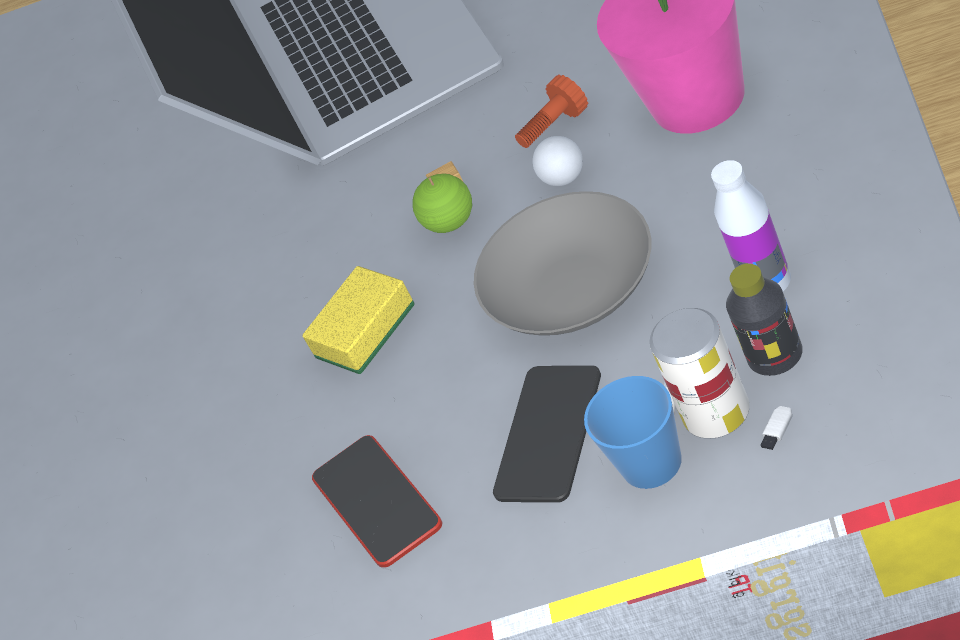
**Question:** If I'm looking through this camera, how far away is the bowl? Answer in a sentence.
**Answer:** Measured from the camera, the bowl is 2.41 m away.

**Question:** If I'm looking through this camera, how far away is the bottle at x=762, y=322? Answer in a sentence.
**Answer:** Measured from the camera, the bottle at x=762, y=322 is 2.17 m away.

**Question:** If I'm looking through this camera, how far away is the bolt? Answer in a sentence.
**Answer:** Measured from the camera, the bolt is 2.52 m away.

